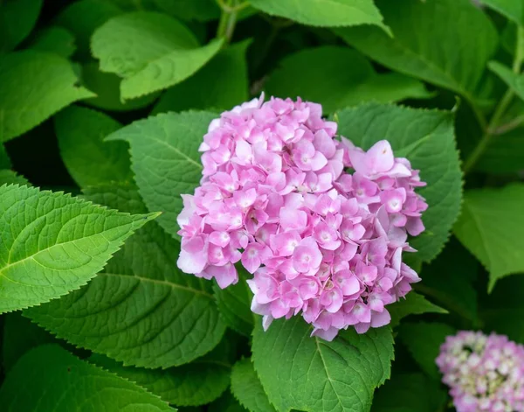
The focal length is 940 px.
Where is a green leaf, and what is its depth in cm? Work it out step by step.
Pixel: (138, 300)
Opposite edges: (86, 193), (206, 352)
Apparent size = √((206 − 86)² + (352 − 193)²) = 199 px
Physical size ≈ 12.0 cm
Depth = focal length × physical size ÷ apparent size = 940 × 12.0 ÷ 199 = 56.7 cm
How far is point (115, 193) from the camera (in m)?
0.58
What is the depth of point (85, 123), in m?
0.64
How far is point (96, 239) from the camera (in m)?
0.47
